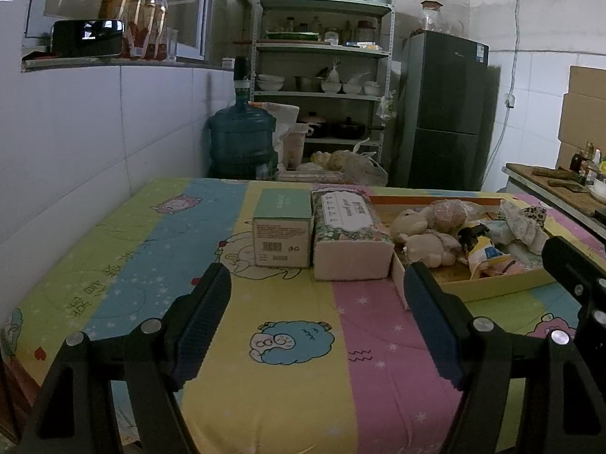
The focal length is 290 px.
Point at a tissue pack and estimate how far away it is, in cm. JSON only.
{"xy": [351, 233], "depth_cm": 30.0}
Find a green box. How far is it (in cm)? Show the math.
Location: (282, 233)
Opposite edges: (252, 226), (312, 229)
Apparent size = sqrt((312 - 252)^2 + (229 - 226)^2) = 60 px
True size: about 6.6 cm
Depth = focal length * true size / apparent size = 290 * 6.6 / 60 = 31.9 cm
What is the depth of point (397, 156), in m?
2.273
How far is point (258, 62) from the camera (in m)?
2.084
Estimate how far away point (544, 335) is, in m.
0.208
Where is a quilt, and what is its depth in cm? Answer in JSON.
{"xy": [275, 379], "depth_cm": 18.9}
